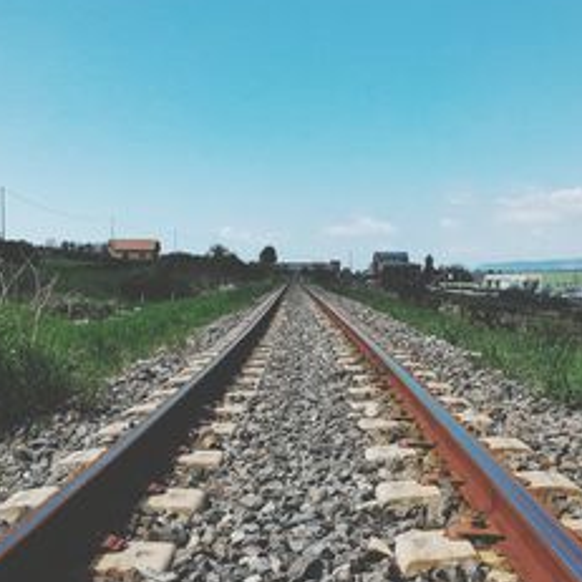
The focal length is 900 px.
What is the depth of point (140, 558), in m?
3.234
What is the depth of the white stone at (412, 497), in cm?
399.4
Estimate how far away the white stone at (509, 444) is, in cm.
519.1
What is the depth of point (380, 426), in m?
5.941
